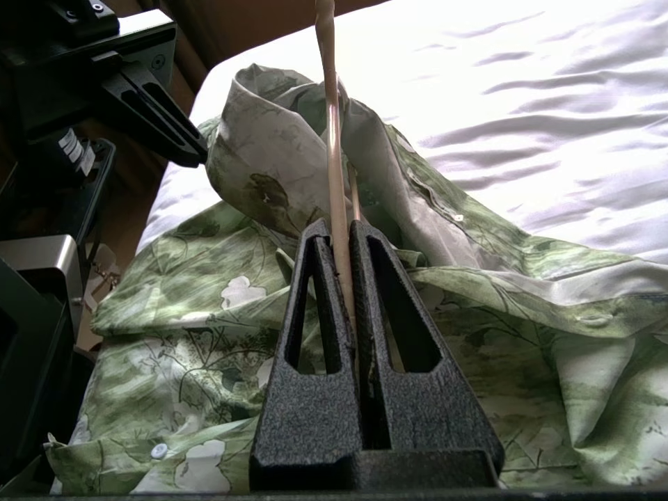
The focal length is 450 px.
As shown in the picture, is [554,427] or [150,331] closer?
[554,427]

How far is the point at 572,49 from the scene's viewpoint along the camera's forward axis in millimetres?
485

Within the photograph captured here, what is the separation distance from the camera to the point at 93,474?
0.315 m

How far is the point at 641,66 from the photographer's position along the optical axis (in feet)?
1.437

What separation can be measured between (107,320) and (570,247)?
425mm

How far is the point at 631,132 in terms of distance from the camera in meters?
0.390

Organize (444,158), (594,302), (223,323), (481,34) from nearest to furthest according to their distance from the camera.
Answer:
(594,302) < (223,323) < (444,158) < (481,34)

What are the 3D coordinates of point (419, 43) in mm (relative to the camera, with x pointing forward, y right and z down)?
(587, 110, -268)

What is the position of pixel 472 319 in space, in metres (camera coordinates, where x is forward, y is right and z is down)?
(0.280, 0.085, 0.043)

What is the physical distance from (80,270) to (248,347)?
30.4 cm

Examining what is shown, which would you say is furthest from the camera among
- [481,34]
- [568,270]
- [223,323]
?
[481,34]

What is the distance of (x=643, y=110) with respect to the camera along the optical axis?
1.320 feet

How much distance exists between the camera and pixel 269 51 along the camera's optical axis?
2.377 feet

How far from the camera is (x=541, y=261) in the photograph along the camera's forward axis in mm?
324

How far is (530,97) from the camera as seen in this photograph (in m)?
0.459

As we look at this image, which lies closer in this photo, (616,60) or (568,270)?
(568,270)

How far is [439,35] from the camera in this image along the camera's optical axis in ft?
1.930

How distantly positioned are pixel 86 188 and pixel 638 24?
0.694m

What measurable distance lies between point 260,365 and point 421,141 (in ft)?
0.908

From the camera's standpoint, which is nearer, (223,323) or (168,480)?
(168,480)

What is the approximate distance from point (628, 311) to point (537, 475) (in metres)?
0.105

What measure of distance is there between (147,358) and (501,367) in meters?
0.294

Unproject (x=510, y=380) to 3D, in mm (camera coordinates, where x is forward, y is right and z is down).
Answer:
(276, 106, 79)
